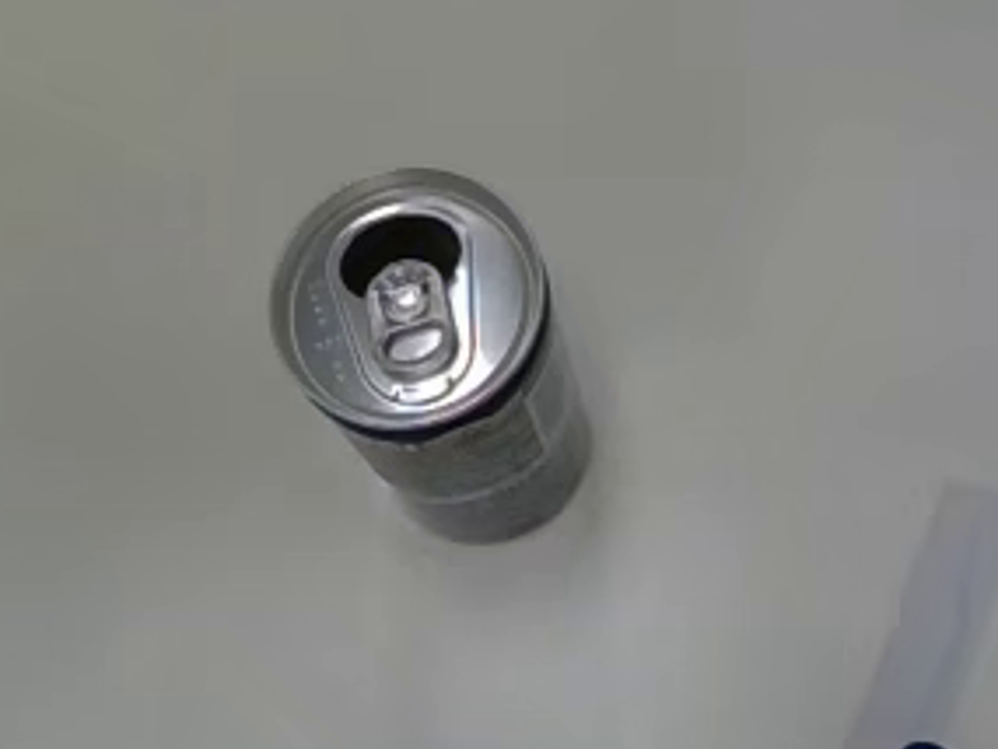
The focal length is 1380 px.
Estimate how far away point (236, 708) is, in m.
0.346
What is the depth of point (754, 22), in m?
0.371
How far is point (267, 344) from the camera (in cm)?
37.3
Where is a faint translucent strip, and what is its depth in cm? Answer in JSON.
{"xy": [954, 628], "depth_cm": 31.6}
